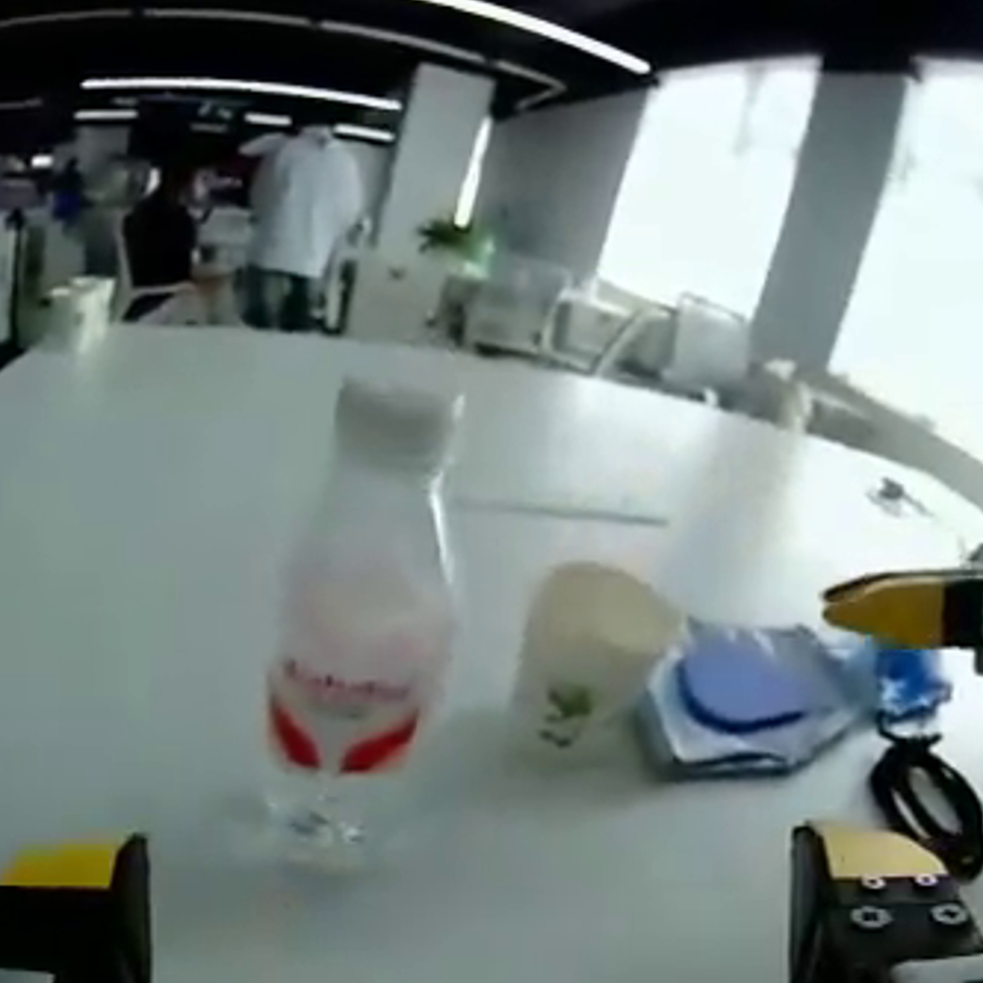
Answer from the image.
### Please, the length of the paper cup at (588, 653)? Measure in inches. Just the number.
3.7

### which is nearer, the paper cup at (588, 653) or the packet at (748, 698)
paper cup

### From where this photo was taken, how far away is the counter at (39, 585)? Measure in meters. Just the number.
0.311

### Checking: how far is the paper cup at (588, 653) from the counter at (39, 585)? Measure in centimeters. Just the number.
30.5

